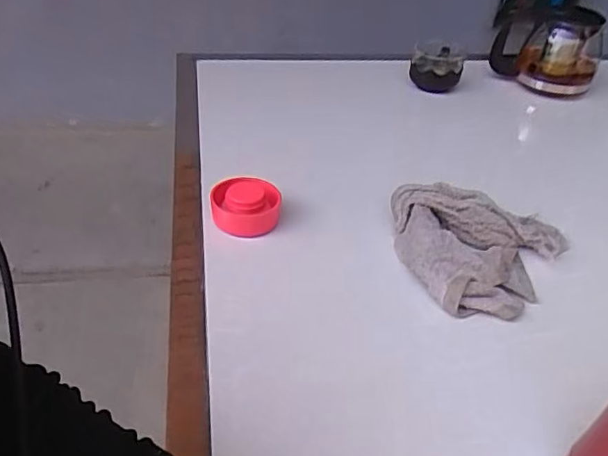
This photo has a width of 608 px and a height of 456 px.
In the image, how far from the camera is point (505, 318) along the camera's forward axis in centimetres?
48.1

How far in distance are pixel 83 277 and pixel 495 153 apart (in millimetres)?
924

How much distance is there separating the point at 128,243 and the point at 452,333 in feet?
3.59

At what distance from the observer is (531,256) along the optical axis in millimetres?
554

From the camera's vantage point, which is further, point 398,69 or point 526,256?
point 398,69

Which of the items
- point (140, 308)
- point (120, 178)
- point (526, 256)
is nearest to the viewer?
point (526, 256)

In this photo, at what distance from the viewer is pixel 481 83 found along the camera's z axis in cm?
95.4

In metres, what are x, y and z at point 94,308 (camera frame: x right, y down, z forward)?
(-0.483, 0.184, 1.228)

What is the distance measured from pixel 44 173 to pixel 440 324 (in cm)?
150.8

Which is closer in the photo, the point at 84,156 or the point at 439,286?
the point at 439,286

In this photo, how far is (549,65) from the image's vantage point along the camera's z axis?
0.90m

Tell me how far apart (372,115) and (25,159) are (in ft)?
3.80

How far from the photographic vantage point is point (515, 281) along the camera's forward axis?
1.714 ft

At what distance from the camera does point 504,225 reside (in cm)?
55.0

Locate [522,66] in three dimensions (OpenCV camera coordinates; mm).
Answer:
(349, -258, 951)

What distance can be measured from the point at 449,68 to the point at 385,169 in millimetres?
309

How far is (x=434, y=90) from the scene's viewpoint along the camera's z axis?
2.966 feet

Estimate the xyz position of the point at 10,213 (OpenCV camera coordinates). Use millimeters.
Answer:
(-832, -42, 1506)

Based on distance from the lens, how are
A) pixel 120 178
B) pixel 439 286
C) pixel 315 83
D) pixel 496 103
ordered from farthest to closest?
pixel 120 178
pixel 315 83
pixel 496 103
pixel 439 286

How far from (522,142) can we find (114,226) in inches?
39.31

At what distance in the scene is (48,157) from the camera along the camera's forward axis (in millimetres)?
1683

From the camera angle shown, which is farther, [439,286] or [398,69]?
[398,69]

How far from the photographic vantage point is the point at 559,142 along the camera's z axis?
98.2 centimetres
